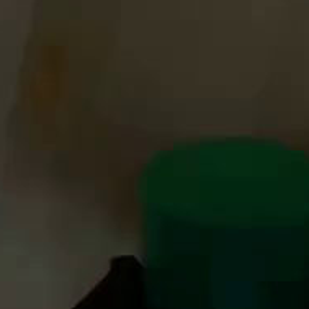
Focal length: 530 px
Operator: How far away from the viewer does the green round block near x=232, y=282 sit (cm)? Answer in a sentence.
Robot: From the lens, the green round block near x=232, y=282 is about 7.5 centimetres away.
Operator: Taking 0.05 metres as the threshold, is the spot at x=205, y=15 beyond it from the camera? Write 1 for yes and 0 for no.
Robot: 1
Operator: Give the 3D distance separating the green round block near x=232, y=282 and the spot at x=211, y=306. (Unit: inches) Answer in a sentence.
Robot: A string stretched from the green round block near x=232, y=282 to the spot at x=211, y=306 would measure 0.2 inches.
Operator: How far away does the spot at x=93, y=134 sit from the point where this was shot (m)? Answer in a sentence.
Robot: From the viewpoint of this photo, the spot at x=93, y=134 is 0.112 metres away.
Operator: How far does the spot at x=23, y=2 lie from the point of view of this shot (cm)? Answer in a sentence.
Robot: The depth of the spot at x=23, y=2 is 9.9 centimetres.
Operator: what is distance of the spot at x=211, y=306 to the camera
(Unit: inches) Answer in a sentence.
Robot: From the viewpoint of this photo, the spot at x=211, y=306 is 3.1 inches away.
